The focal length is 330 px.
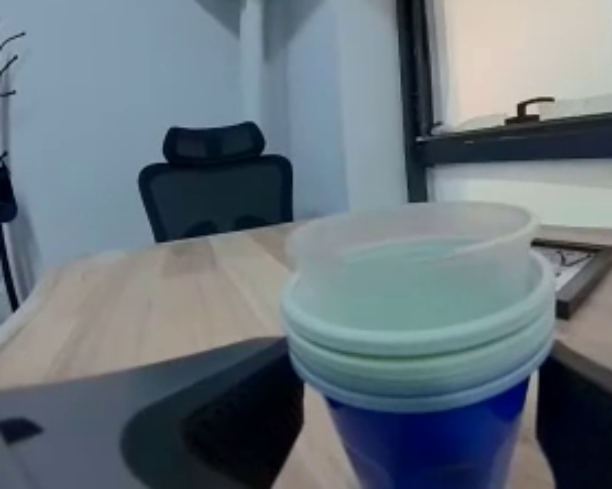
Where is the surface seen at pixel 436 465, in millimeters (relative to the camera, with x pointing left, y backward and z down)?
(-26, -69, 53)

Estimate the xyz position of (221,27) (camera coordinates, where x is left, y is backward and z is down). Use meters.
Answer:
(0.593, -1.849, -1.280)

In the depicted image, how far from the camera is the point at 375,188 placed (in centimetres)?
115.3

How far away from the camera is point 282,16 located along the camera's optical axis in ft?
5.334

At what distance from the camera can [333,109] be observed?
1.133 metres

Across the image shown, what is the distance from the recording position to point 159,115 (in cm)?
187.0

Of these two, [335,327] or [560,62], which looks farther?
[560,62]

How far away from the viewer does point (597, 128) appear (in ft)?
1.691

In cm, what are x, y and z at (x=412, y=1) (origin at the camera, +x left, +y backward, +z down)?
(-34.6, -98.8, -90.0)

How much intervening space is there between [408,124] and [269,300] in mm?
1014

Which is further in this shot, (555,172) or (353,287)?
(555,172)

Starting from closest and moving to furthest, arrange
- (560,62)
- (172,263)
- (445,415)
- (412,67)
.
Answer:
(445,415)
(172,263)
(560,62)
(412,67)

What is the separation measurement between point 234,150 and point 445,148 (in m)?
0.757

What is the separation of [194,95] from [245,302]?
190.5 cm

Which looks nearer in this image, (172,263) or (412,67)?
(172,263)

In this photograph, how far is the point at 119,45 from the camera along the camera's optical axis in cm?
169.9

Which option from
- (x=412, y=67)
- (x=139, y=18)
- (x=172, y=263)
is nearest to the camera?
(x=172, y=263)

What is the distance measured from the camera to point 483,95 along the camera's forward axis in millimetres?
870

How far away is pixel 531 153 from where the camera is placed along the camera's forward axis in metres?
0.707

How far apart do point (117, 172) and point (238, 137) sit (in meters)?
1.036

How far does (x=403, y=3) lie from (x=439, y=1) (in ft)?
0.463

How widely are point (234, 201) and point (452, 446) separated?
3.745ft

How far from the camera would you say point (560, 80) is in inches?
23.97
